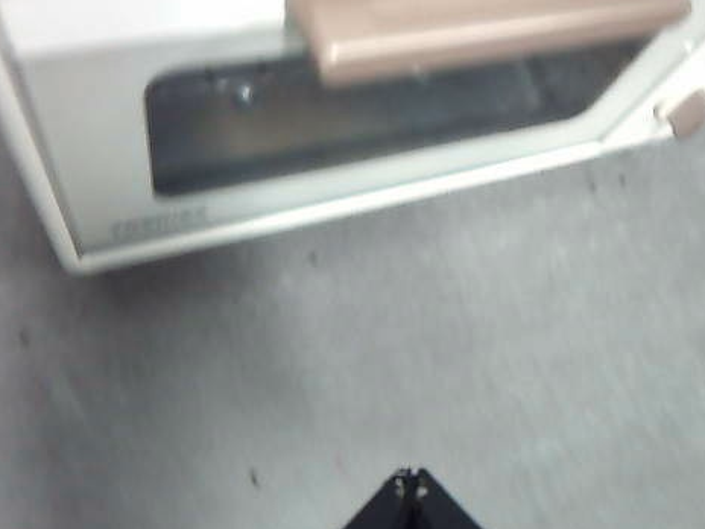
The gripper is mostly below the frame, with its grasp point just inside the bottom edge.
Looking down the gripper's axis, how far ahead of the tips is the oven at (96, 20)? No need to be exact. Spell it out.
Ninety-six millimetres.
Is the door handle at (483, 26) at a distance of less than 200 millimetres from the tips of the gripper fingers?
Yes.
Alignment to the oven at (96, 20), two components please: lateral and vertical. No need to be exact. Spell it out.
Left by eighty-four millimetres, up by eighty-nine millimetres.
